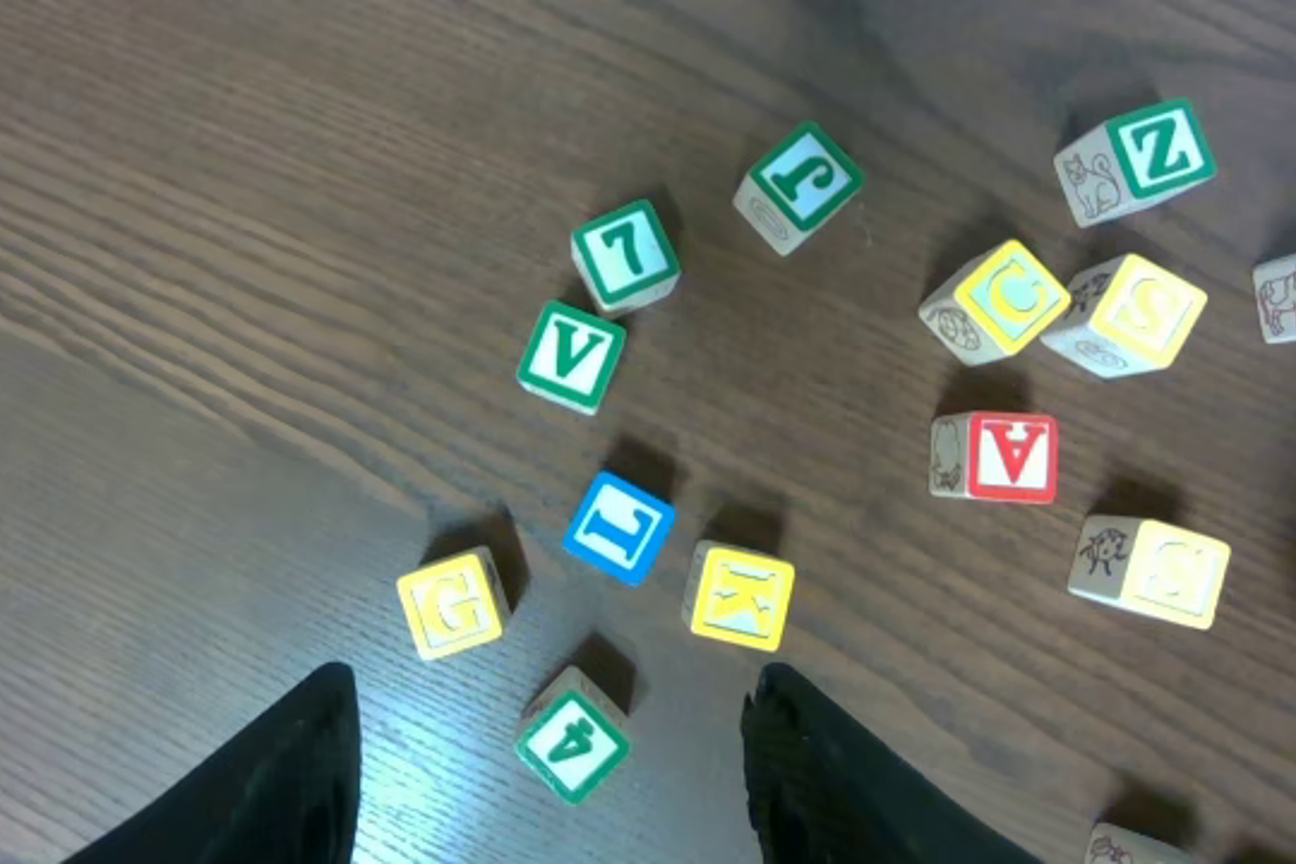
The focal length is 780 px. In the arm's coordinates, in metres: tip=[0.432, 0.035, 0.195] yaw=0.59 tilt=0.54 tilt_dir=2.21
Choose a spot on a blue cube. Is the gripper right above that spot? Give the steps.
Blue cube: pixel (622, 524)
Going straight down, the gripper lands at: (558, 564)
Gap right in the image ≈ 0.022 m
Gap up in the image ≈ 0.017 m
Image right, in the arm's axes = (cos(yaw), sin(yaw)) = (cos(0.59), sin(0.59)) = (0.831, 0.556)
Image up, in the arm's axes = (-sin(yaw), cos(yaw)) = (-0.556, 0.831)
Move = gap right * image right + gap up * image up = 0.022 * (0.831, 0.556) + 0.017 * (-0.556, 0.831) = (0.009, 0.026) m
New position = tip + move = (0.432, 0.035) + (0.009, 0.026) = (0.441, 0.061) m
Length of the move = sqrt(0.009^2 + 0.026^2) = 0.028 m
Lined up (within 0.02 m)? 0.028 >= 0.02, so no
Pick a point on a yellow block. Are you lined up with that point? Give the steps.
Yellow block: pixel (452, 591)
Going straight down, the gripper lands at: (558, 564)
Gap right in the image ≈ -0.036 m
Gap up in the image ≈ -0.007 m
Image right, in the arm's axes = (cos(yaw), sin(yaw)) = (cos(0.59), sin(0.59)) = (0.831, 0.556)
Image up, in the arm's axes = (-sin(yaw), cos(yaw)) = (-0.556, 0.831)
Move = gap right * image right + gap up * image up = -0.036 * (0.831, 0.556) + (-0.007) * (-0.556, 0.831) = (-0.026, -0.026) m
New position = tip + move = (0.432, 0.035) + (-0.026, -0.026) = (0.406, 0.009) m
Length of the move = sqrt((-0.026)^2 + (-0.026)^2) = 0.037 m
Lined up (within 0.02 m)? 0.037 >= 0.02, so no
